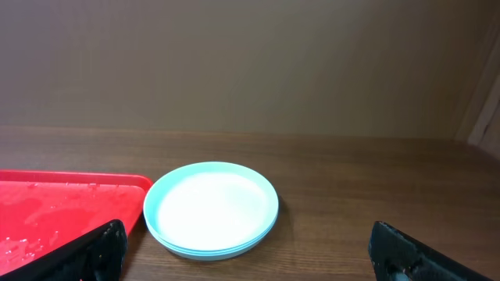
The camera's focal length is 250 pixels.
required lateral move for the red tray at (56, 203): Left
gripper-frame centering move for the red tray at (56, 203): 284 millimeters left, 169 millimeters down
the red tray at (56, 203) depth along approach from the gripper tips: 225 millimeters
